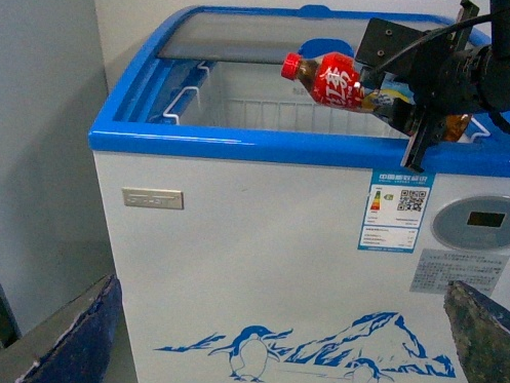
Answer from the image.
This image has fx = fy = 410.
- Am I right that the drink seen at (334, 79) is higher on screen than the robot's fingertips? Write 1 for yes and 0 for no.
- 1
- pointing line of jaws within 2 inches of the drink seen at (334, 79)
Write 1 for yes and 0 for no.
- 0
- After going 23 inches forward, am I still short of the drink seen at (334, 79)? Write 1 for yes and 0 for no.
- 0
